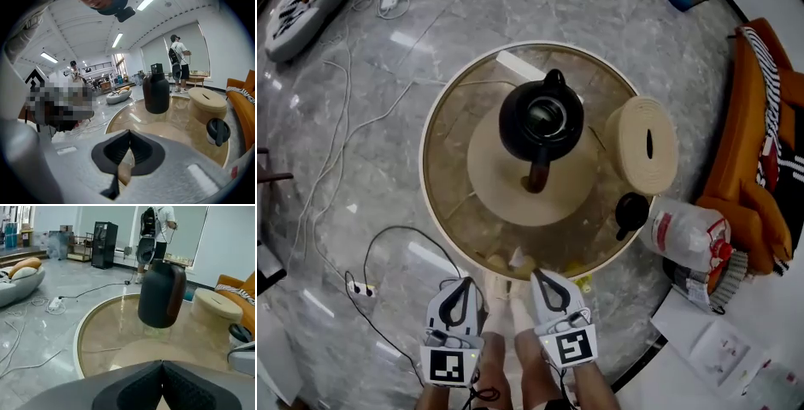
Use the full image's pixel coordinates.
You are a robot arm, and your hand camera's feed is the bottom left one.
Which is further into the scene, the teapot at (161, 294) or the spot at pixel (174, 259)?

The spot at pixel (174, 259).

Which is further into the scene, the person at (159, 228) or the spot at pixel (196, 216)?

The spot at pixel (196, 216).

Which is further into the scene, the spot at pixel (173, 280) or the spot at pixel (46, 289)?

The spot at pixel (46, 289).

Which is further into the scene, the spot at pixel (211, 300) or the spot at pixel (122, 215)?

The spot at pixel (122, 215).

